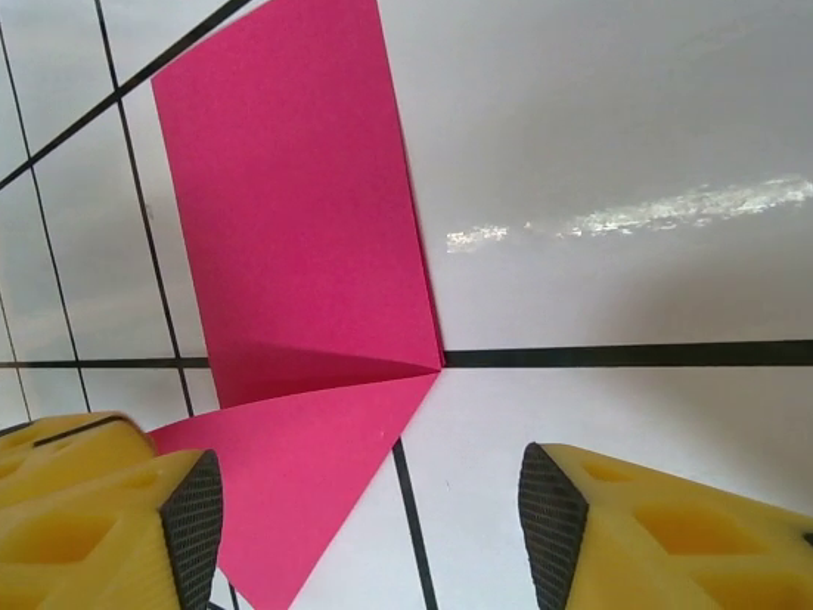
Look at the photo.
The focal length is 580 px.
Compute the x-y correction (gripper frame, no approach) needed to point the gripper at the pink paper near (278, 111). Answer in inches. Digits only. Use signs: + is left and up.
(+0.9, +1.5)

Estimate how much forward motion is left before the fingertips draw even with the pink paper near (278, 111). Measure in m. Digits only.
0.087

